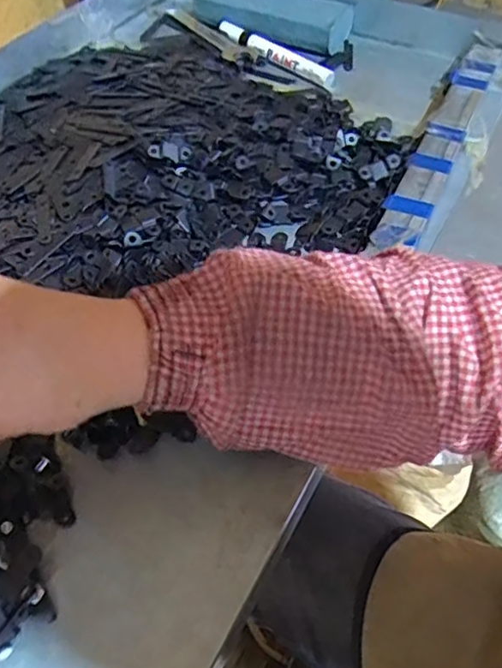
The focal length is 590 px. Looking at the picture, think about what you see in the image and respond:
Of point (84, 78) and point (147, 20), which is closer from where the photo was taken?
point (84, 78)

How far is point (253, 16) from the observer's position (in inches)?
23.62

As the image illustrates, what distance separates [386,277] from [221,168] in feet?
0.652

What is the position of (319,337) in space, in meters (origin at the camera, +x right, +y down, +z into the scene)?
(0.032, 0.002, 0.270)

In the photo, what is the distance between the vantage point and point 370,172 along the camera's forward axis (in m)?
0.455

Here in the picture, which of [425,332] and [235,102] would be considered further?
[235,102]

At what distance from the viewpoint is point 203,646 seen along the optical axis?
0.254 meters

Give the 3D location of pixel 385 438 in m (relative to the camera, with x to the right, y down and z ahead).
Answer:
(0.067, 0.052, 0.290)

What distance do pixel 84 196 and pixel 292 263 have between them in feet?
0.650

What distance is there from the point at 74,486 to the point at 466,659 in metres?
0.312

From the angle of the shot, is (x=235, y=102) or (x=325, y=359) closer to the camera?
(x=325, y=359)

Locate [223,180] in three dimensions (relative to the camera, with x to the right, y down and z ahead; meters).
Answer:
(-0.020, -0.113, 0.438)

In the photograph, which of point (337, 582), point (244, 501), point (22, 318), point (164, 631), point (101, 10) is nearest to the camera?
point (22, 318)

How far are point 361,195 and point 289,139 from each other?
86 mm

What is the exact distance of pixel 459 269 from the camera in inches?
11.81

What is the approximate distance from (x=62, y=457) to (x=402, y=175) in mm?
310

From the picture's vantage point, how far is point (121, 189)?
0.425 meters

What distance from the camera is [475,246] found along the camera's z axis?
1.687 meters

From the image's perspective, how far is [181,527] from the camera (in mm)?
292

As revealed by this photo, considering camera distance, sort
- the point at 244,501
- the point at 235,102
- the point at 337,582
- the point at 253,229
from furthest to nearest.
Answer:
1. the point at 235,102
2. the point at 337,582
3. the point at 253,229
4. the point at 244,501

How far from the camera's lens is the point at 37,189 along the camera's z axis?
43.4 cm

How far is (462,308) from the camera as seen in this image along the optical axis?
29.2 centimetres

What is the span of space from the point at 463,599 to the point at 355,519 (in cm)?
9.9
